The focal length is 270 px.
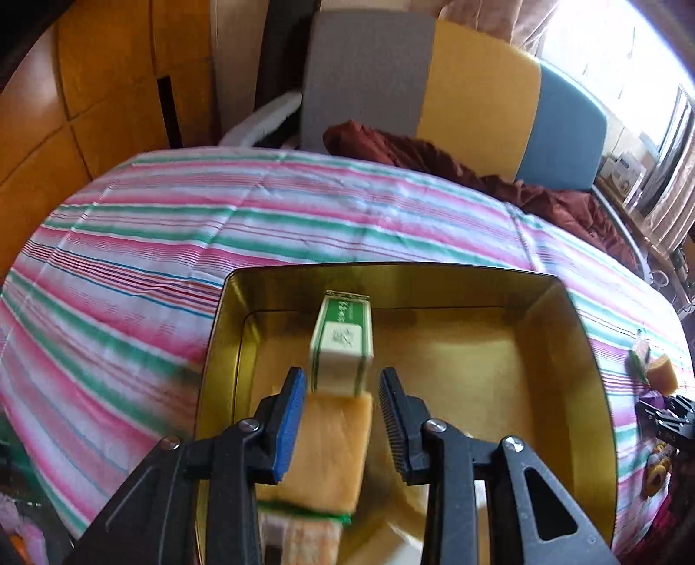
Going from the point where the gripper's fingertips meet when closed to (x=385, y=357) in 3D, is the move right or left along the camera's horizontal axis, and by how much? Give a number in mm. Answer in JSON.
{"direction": "right", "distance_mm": 33}

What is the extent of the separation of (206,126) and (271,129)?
24.94 inches

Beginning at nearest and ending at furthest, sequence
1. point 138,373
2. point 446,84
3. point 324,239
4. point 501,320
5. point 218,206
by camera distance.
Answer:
point 138,373 → point 501,320 → point 324,239 → point 218,206 → point 446,84

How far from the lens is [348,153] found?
0.38m

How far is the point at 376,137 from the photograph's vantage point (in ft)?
1.30

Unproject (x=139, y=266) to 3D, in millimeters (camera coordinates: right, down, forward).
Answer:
(-216, -40, 224)

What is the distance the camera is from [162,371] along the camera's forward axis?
170mm

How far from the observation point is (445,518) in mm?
42

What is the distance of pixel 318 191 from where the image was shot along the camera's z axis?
0.30m

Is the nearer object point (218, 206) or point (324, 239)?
point (324, 239)

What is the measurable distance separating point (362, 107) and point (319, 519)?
0.92 m

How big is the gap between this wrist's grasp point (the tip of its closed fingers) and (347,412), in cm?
2.5

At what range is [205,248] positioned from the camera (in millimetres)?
239

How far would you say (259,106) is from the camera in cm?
74.9

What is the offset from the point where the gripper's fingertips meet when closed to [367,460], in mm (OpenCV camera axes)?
(17, 66, 20)

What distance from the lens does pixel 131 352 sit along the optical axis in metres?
0.17

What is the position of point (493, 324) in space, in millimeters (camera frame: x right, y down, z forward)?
(136, 18, 212)

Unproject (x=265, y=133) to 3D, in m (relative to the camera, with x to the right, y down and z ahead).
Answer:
(-0.175, -0.392, 0.507)

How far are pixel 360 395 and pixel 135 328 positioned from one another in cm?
20.3

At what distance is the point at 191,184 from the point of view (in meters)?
0.31

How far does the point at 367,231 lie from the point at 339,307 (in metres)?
0.12

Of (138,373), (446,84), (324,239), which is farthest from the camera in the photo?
(446,84)

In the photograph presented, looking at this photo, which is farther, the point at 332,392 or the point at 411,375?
the point at 411,375

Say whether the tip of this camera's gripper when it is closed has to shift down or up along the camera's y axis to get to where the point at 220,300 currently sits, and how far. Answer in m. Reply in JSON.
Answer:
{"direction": "up", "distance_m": 0.037}

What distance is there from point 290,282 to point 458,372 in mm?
141

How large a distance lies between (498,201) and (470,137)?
1.697 feet

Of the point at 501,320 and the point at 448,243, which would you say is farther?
the point at 448,243
